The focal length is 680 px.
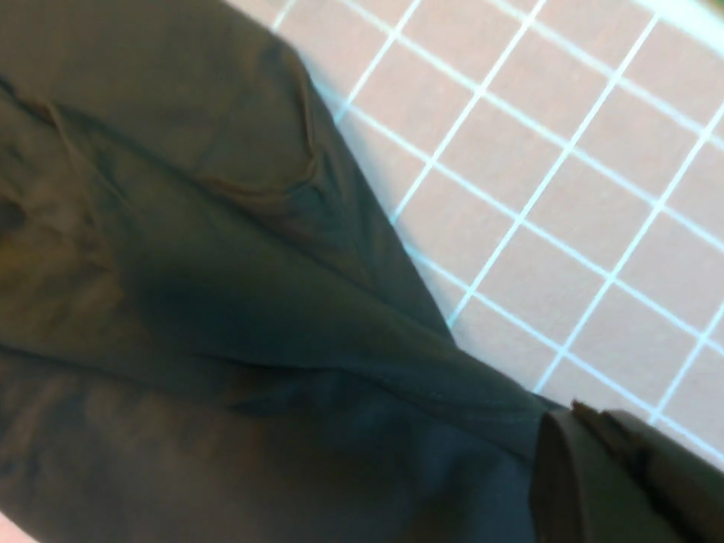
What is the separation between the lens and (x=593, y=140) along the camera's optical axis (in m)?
0.319

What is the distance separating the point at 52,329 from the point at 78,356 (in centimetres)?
1.6

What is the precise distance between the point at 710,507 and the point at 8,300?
28.5cm

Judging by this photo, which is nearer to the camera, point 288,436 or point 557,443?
point 557,443

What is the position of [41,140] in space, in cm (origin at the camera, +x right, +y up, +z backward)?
(-14.3, 5.9, -30.3)

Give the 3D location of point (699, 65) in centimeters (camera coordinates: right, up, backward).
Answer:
(15.6, 9.6, -32.7)

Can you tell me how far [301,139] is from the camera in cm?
30.4

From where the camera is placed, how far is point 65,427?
0.290 metres

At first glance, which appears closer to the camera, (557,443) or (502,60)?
(557,443)

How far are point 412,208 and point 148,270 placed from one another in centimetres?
12.0

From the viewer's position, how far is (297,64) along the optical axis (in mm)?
309

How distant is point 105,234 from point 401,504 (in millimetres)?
172

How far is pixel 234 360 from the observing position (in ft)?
0.970

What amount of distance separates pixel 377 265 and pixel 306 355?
51 mm

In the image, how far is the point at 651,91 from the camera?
32.4 cm

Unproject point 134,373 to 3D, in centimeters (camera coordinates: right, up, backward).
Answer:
(-9.8, -4.4, -29.1)

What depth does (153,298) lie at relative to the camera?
0.293 meters

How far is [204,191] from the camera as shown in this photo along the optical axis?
0.990 feet

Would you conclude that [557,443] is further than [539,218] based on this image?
No

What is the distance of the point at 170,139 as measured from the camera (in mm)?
306

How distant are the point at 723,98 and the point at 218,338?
0.255 meters
